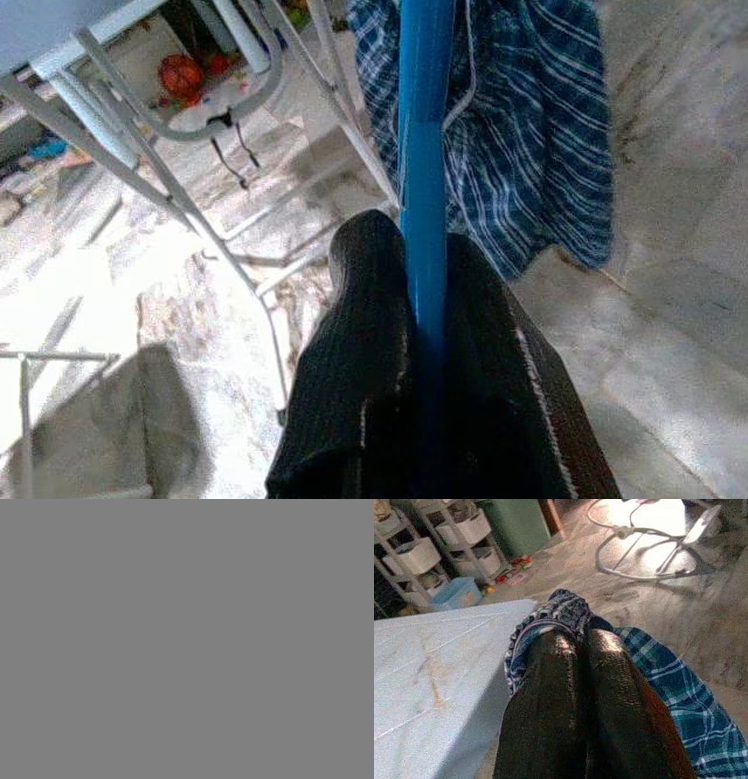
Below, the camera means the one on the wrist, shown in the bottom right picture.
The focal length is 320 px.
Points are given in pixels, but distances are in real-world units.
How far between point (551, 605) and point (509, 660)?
2.1 cm

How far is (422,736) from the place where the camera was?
0.941ft

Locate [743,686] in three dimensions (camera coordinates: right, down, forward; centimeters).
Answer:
(55.4, 14.4, 97.6)

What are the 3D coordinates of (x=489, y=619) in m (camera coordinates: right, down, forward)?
(-0.096, -0.026, 0.417)

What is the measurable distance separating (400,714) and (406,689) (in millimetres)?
40

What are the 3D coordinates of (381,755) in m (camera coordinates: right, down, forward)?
(-0.162, 0.105, 0.288)

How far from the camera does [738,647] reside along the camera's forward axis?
1.079m

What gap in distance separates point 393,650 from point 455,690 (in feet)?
0.622

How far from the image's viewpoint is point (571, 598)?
0.101 metres

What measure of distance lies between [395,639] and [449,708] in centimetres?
23.7

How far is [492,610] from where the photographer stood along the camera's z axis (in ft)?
1.430

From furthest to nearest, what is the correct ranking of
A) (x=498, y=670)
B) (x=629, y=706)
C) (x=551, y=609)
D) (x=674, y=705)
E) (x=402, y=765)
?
(x=498, y=670) > (x=402, y=765) > (x=674, y=705) > (x=551, y=609) > (x=629, y=706)

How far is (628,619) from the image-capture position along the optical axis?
1.398m

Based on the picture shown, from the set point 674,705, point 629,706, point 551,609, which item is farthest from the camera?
point 674,705

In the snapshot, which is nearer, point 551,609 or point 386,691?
point 551,609

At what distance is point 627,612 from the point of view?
1.435 metres

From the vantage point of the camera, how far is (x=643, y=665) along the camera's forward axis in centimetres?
12.9

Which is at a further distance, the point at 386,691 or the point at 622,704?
the point at 386,691

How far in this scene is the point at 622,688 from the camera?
0.064 metres

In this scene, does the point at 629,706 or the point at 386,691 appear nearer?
the point at 629,706

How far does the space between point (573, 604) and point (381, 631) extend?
53.2 centimetres

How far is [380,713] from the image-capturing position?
33.8 cm

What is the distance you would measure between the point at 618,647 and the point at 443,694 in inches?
11.19
